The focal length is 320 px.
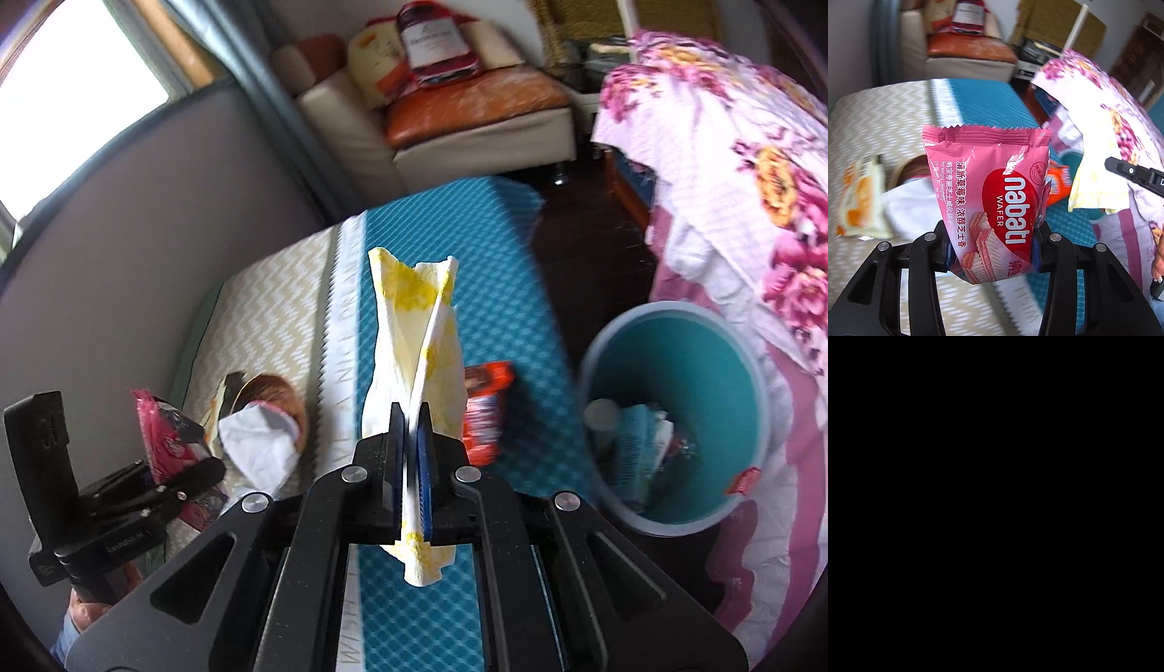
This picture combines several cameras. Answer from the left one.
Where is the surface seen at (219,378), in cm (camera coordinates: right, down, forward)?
(-27.4, 6.5, 40.0)

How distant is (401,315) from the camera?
0.128m

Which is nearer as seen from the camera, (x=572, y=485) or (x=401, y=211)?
(x=572, y=485)

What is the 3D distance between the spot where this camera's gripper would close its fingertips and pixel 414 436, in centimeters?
2.4

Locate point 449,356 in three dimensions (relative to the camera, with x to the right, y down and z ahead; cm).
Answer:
(1.7, 1.0, 13.5)

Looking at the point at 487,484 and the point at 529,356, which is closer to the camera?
the point at 487,484

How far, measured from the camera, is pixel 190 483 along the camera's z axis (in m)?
0.139

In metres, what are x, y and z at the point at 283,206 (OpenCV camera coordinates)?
(-0.426, -0.430, 0.961)

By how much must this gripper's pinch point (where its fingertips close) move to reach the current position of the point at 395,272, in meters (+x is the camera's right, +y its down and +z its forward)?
(-0.007, -0.062, 0.001)

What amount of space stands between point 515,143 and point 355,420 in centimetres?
101.1

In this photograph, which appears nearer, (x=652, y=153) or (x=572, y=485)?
(x=572, y=485)

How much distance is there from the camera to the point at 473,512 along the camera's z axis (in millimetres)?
68

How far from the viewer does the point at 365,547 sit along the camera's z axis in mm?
207

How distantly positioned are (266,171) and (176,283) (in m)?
0.555

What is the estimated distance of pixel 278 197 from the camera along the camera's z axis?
0.944m

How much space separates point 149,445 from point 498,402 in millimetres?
218

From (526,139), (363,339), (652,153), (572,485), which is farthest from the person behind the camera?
(526,139)

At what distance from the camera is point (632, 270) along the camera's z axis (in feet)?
2.536

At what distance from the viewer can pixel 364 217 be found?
0.460m

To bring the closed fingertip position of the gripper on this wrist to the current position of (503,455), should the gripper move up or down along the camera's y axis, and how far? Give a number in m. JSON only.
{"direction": "down", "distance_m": 0.051}

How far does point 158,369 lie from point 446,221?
568 millimetres

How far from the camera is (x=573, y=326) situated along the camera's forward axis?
799 millimetres

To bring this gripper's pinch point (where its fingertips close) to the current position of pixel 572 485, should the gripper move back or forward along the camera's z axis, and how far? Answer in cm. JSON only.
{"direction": "forward", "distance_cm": 4.8}

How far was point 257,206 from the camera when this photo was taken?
833 mm

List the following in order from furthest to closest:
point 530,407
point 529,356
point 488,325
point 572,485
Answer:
point 488,325, point 529,356, point 530,407, point 572,485

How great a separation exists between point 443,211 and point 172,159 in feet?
2.208

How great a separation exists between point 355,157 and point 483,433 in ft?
3.396
